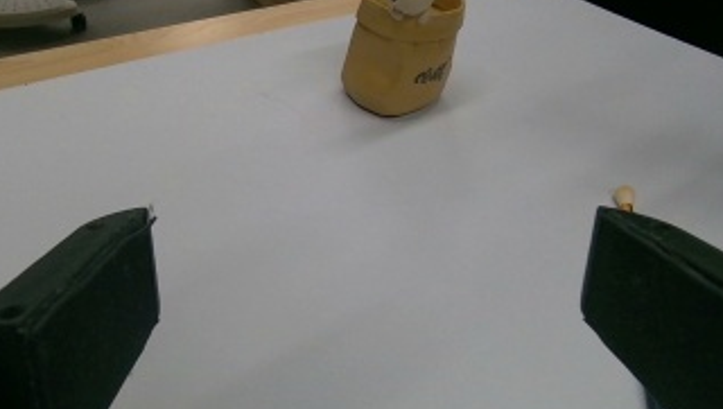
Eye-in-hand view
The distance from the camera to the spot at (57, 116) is 12.7 in.
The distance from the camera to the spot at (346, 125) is 14.0 in.
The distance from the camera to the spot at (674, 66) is 19.5 in.
